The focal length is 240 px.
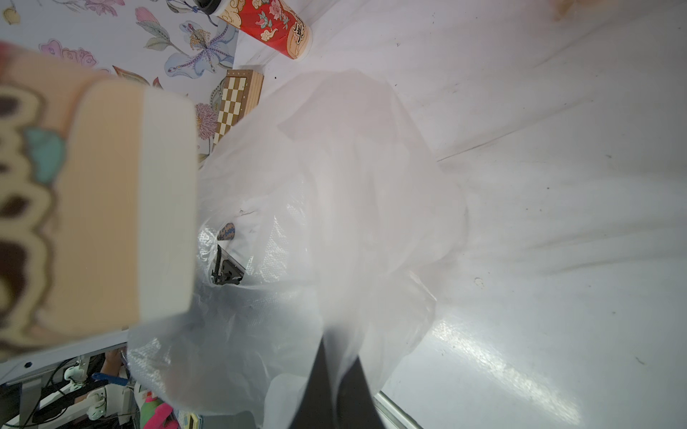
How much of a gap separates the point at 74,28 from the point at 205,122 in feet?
0.91

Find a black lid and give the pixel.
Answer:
[208, 5]

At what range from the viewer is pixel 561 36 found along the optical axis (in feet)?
0.72

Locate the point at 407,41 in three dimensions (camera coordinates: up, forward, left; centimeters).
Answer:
(20.2, 31.5, -9.5)

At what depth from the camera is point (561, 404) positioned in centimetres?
20.7

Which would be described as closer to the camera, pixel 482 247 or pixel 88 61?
pixel 482 247

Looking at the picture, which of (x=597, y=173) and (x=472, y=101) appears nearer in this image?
(x=597, y=173)

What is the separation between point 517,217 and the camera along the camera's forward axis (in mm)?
233

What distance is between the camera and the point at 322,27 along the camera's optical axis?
41.7cm

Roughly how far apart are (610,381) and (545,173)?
16.3 centimetres

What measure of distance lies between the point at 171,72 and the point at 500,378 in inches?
32.71

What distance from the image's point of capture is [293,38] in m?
0.41

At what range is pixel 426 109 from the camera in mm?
294

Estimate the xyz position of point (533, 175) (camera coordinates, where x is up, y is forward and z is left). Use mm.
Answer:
(27, 227, -188)

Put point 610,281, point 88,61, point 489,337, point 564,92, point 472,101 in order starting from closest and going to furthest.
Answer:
1. point 610,281
2. point 564,92
3. point 489,337
4. point 472,101
5. point 88,61

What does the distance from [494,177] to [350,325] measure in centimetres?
21.5

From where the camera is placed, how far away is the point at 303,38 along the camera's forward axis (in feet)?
1.37

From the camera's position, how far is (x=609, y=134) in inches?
7.76

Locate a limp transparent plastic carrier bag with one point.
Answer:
(335,186)
